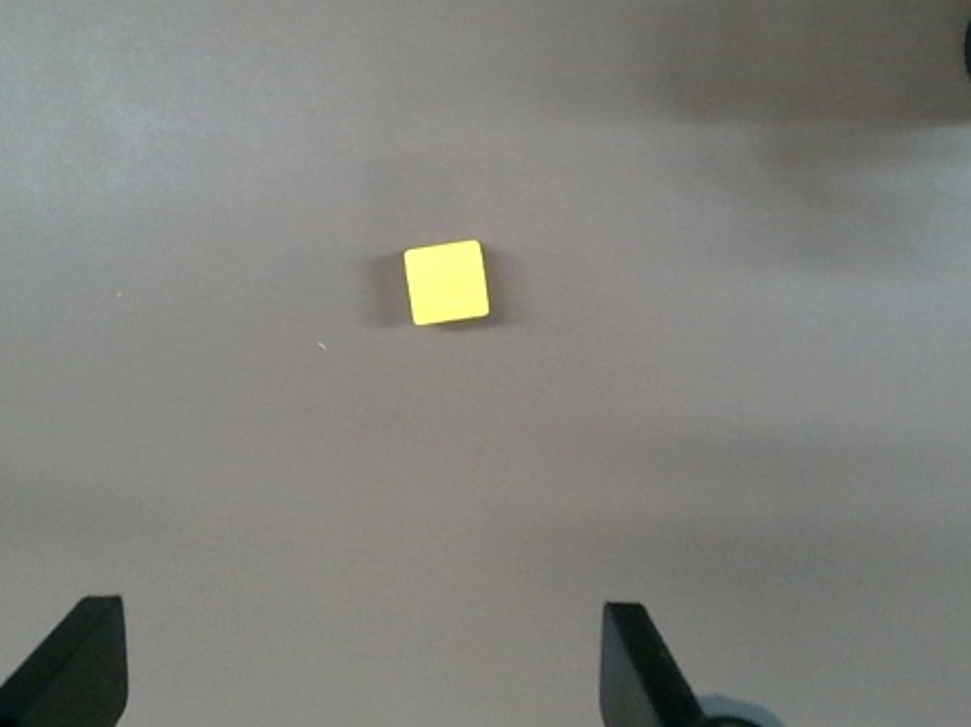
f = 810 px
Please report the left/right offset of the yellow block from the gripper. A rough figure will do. 28 mm to the right or so.
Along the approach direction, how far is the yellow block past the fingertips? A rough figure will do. 371 mm.
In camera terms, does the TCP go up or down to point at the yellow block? Up, in the camera frame.
